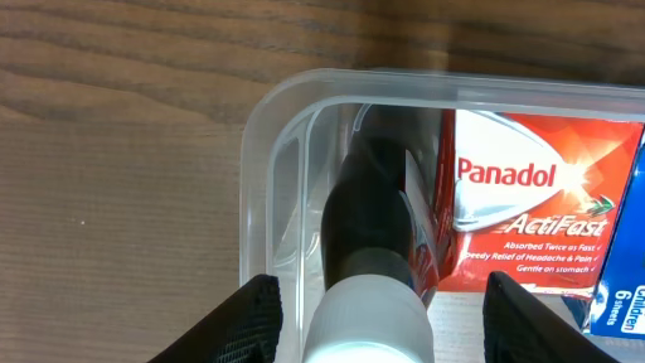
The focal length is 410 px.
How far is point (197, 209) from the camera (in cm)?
20.7
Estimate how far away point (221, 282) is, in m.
0.220
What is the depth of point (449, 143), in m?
0.154
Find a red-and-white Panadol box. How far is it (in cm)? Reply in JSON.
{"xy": [534, 173], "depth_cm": 15.0}
